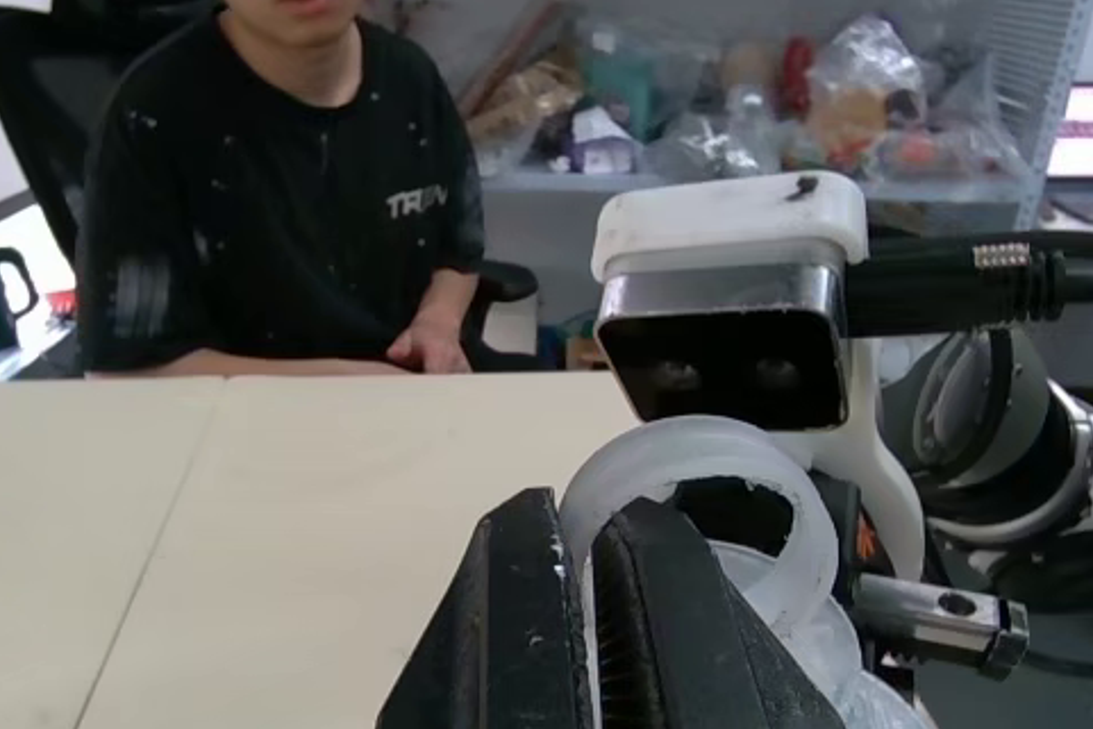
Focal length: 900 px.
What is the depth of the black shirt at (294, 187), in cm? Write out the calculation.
True span ≈ 40.4 cm
Opposite edges: (87, 197), (475, 179)
Apparent span = sqrt((475 - 87)^2 + (197 - 179)^2) = 388 px
Distance from the camera = focal length * true span / apparent span = 900 * 40.4 / 388 = 93.7 cm
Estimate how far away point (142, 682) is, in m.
0.399
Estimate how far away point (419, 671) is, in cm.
7.2
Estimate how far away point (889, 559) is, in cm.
22.2
